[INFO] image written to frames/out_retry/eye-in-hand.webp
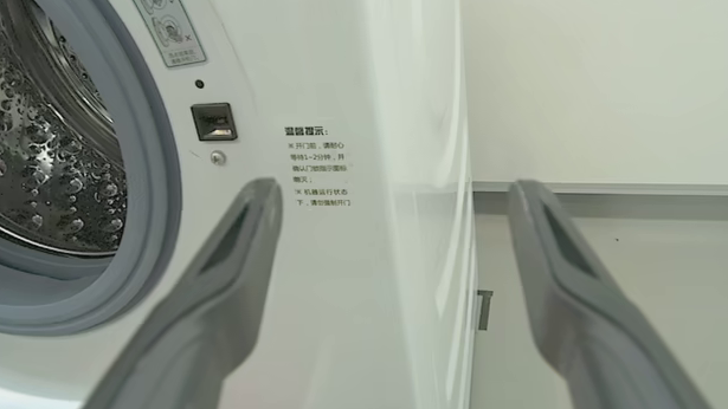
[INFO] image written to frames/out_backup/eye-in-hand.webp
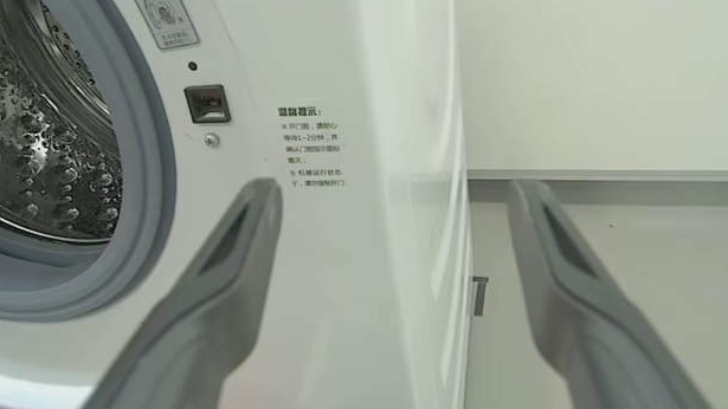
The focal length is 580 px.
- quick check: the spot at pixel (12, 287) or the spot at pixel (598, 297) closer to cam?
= spot at pixel (598, 297)
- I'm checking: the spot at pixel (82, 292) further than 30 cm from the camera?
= yes
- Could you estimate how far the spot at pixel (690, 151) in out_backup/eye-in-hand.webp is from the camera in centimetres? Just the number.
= 94.9
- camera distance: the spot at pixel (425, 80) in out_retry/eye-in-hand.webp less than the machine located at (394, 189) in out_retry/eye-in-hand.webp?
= no
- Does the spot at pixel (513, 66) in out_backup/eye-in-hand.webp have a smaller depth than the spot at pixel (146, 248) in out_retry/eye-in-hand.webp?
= no
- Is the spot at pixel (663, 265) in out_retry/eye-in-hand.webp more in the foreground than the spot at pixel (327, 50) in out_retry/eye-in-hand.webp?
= no
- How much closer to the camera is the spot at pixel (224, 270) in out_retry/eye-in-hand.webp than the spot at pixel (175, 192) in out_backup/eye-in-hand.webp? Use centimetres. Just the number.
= 27.0
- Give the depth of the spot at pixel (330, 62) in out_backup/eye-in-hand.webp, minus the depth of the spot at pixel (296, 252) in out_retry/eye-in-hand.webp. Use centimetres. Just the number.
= -5.2
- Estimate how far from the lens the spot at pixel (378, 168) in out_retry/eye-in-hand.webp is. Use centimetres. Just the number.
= 29.6
